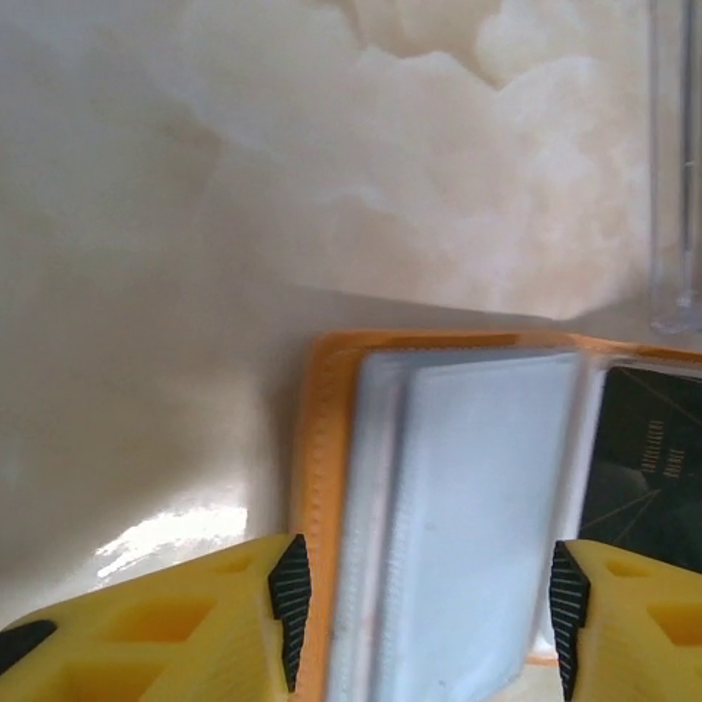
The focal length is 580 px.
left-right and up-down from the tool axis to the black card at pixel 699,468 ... Right by 71 mm, down by 21 mm
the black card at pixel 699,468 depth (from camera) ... 151 mm
